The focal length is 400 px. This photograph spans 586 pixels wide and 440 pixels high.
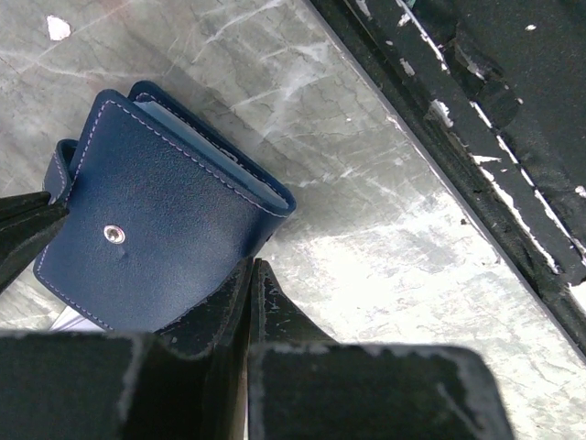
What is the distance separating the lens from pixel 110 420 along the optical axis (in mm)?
29

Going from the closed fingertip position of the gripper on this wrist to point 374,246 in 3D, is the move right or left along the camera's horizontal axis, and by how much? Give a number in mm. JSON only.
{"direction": "right", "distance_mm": 46}

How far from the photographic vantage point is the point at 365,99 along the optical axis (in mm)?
131

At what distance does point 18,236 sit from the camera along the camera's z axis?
0.114m

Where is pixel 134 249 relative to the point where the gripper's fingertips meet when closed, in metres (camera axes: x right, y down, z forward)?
(-0.049, -0.006, 0.006)

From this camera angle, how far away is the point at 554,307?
0.495 ft

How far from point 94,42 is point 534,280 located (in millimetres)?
183

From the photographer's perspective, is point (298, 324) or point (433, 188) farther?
point (433, 188)

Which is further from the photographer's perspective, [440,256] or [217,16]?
[440,256]

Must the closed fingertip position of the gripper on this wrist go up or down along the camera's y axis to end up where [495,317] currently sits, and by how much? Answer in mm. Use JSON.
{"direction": "down", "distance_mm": 20}

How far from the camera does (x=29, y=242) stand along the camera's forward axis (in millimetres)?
118

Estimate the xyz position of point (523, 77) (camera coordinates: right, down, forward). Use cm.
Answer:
(6.7, -4.2, 11.8)

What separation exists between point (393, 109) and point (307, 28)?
0.038 m

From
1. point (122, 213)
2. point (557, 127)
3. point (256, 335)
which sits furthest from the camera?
point (122, 213)

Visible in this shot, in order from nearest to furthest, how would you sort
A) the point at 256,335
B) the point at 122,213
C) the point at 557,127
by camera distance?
the point at 256,335
the point at 557,127
the point at 122,213

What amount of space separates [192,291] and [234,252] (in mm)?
29

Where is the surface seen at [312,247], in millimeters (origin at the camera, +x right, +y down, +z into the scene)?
(8, 11, 161)

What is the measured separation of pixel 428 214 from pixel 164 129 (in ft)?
0.318

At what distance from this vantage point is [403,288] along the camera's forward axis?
16.0cm

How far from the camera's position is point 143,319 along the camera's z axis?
0.172 metres

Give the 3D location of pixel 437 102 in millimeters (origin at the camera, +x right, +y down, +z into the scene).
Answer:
(45, -37, 127)

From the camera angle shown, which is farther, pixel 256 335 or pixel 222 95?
pixel 222 95

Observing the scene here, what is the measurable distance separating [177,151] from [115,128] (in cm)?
2.3

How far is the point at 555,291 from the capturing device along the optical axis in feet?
0.486

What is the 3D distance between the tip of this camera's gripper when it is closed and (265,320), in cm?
6.2

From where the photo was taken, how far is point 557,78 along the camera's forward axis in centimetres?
11.7

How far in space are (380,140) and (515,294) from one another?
0.078m
